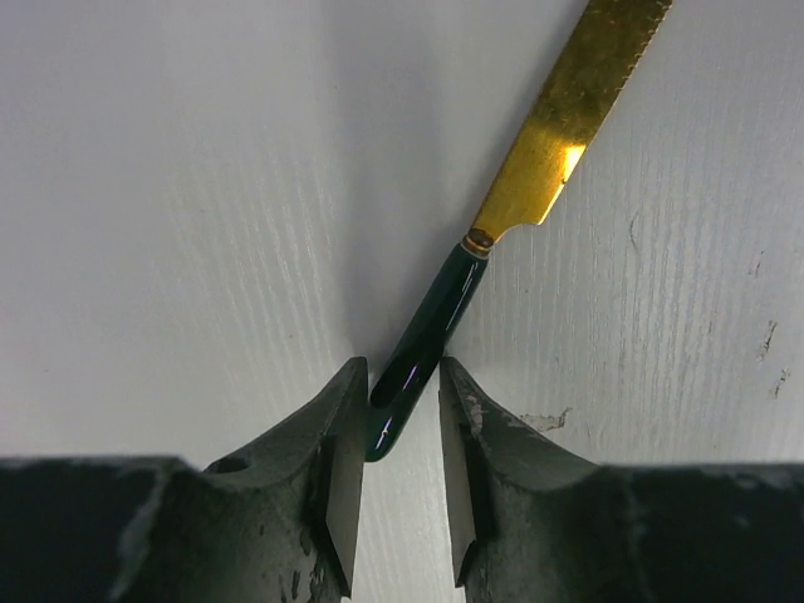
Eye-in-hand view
(1) How far must the end effector move forward until its tips are level with the knife located at (612, 32)?
Solution: 2.4 cm
(2) How should I move, left or right, to get my gripper in line with the knife located at (612, 32)?
Solution: right
